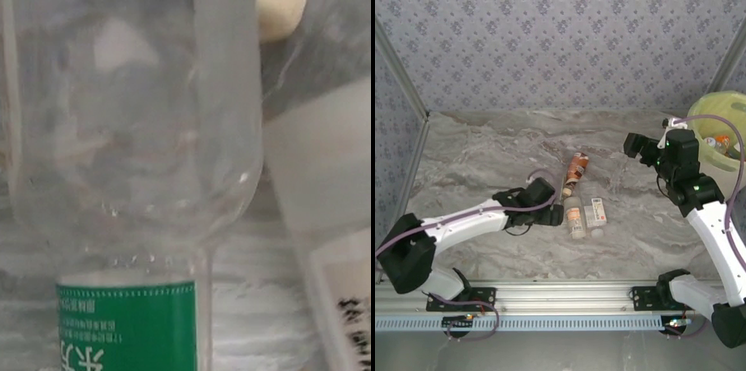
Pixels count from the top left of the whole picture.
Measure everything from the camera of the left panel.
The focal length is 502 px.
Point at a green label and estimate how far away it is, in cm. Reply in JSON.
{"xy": [129, 339], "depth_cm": 11.8}
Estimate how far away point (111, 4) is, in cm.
10.6
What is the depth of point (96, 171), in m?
0.107
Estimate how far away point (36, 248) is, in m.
0.161
